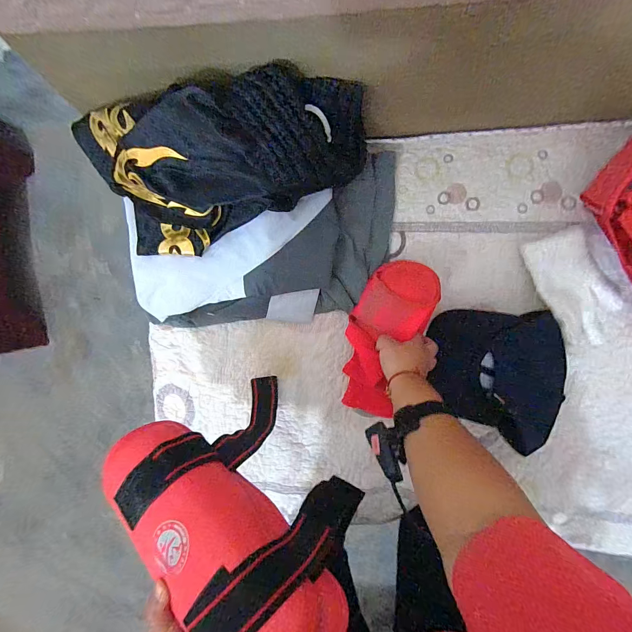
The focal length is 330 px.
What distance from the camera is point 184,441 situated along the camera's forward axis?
419 mm

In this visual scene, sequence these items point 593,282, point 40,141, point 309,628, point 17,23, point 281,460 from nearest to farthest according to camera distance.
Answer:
point 309,628
point 17,23
point 593,282
point 281,460
point 40,141

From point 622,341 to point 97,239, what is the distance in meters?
1.44

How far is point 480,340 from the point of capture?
1.833 feet

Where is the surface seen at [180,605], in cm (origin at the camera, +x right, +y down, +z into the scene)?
(-13.5, 28.8, 33.1)

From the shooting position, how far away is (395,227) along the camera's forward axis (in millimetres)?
576

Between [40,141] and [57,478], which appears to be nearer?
[40,141]

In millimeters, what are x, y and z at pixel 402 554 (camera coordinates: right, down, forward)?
(155, 428, 599)

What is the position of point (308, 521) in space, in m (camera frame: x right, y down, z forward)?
(-0.009, 0.236, 0.383)

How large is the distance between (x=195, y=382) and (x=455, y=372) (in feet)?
1.56

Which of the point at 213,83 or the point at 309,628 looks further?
the point at 213,83

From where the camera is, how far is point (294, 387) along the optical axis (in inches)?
24.46

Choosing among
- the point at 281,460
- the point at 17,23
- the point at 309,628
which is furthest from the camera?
the point at 281,460

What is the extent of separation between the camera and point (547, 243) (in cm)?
53.3

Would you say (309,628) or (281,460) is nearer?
(309,628)

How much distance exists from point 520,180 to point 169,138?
21.13 inches

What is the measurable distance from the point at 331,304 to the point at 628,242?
1.396 ft

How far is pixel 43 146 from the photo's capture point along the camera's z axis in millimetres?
1137

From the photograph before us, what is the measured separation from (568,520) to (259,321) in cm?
65.4

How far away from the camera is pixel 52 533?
1.38m

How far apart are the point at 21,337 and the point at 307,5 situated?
144.8 centimetres

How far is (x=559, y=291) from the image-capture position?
0.53 metres

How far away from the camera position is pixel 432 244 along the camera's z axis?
0.57 meters
